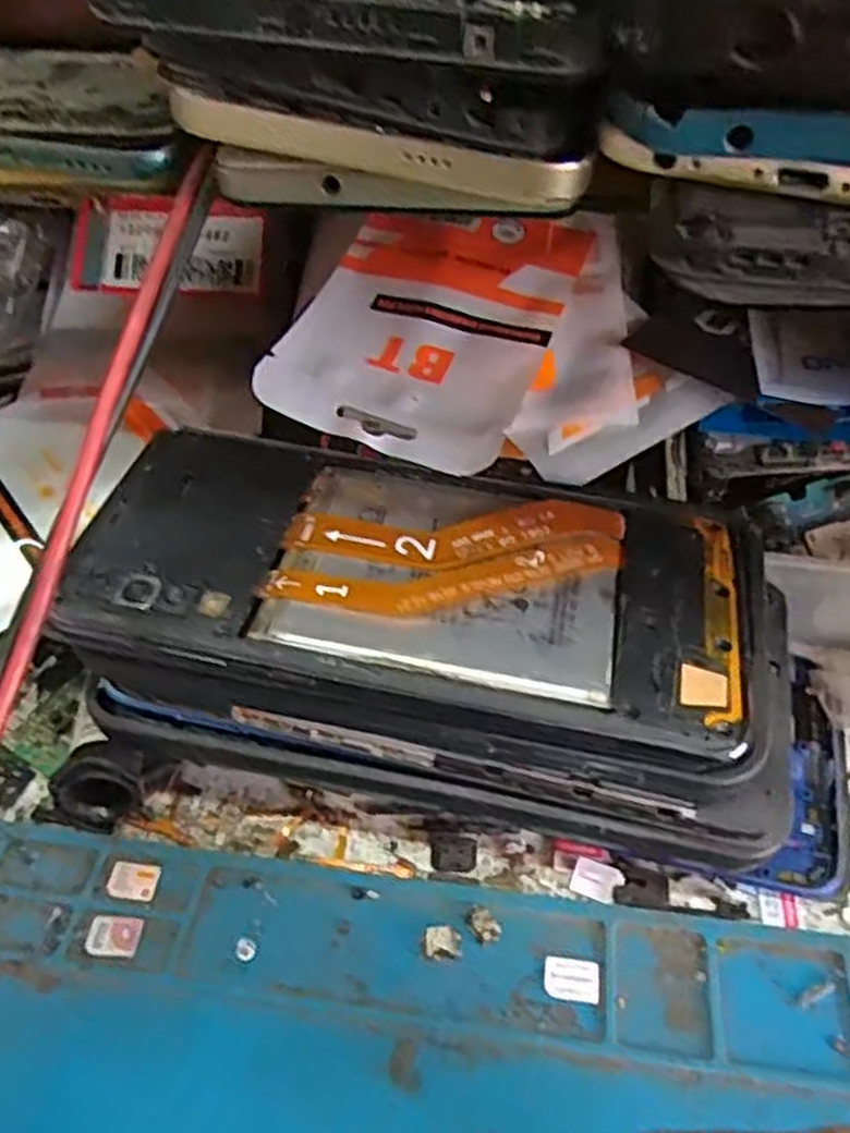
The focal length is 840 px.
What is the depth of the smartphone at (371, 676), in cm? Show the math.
Opposite edges: (71, 553), (790, 672)
Real size across the view ≈ 17.4 cm
Size in pixels = √((790 − 71)² + (672 − 553)²) = 729 px
Distance from the camera = focal length × real size / size in pixels = 840 × 17.4 / 729 = 20.0 cm
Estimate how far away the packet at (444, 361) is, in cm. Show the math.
Opposite edges: (496, 219), (385, 457)
Real size across the view ≈ 7.9 cm
Size in pixels = √((496 − 385)² + (457 − 219)²) = 263 px
Distance from the camera = focal length × real size / size in pixels = 840 × 7.9 / 263 = 25.2 cm
